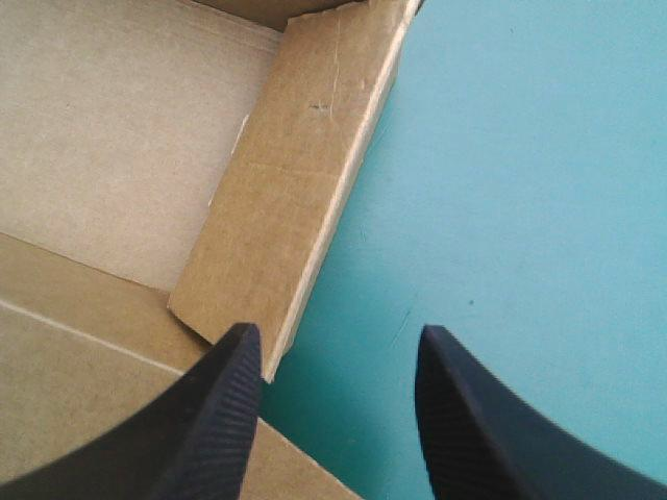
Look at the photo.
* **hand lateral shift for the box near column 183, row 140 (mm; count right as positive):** -92
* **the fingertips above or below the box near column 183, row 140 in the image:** below
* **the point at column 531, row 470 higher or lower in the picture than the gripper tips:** lower
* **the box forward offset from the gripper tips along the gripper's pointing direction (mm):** 207
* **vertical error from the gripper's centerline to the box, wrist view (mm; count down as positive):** -11
